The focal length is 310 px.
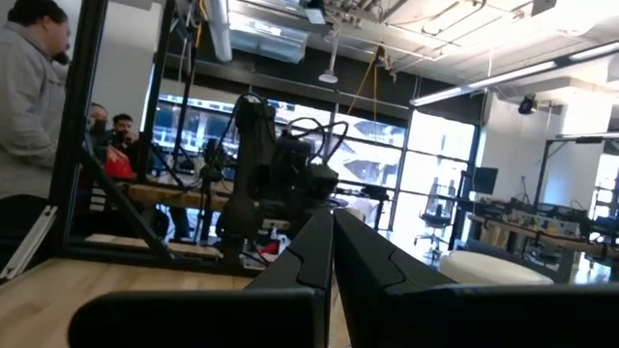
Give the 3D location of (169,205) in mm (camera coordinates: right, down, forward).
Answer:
(-717, 180, 1629)

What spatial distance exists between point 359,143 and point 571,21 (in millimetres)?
2791

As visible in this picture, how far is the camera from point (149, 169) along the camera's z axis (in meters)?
1.776

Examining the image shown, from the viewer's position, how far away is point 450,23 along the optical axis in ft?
11.991

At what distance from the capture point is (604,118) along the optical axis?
434.9 cm

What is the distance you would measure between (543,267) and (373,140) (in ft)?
8.885

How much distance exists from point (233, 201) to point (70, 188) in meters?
0.328

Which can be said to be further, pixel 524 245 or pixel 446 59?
pixel 446 59

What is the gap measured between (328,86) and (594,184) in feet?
11.494

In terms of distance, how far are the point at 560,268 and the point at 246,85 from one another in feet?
13.652

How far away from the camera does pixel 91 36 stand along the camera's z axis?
2.056 ft

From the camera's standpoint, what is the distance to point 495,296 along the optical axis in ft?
0.115

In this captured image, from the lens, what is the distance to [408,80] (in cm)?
498.7

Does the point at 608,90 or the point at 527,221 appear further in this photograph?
the point at 608,90

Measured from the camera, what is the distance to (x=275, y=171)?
0.500 m

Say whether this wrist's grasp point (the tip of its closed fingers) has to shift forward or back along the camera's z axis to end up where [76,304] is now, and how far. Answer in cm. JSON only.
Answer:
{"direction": "forward", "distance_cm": 38.0}

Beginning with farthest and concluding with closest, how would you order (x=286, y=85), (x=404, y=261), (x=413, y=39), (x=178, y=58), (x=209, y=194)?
(x=286, y=85) → (x=413, y=39) → (x=178, y=58) → (x=209, y=194) → (x=404, y=261)

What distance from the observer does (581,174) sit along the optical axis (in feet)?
11.556

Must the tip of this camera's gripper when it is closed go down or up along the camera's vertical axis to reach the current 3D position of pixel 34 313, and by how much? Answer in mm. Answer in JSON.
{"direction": "down", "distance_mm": 188}

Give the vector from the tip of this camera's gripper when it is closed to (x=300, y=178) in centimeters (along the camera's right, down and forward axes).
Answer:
(-2.2, -0.7, 36.3)

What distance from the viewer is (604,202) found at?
357.5 cm

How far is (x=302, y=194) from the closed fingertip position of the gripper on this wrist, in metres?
0.337

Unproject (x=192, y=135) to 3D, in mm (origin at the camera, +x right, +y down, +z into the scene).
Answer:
(-1581, -480, 4326)

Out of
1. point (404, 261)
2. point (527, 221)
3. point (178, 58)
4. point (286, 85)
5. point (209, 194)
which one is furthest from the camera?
point (286, 85)

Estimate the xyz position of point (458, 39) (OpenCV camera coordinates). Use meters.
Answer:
(1.890, -1.645, 3.903)

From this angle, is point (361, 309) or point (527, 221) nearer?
point (361, 309)

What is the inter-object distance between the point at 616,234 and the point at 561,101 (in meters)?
2.838
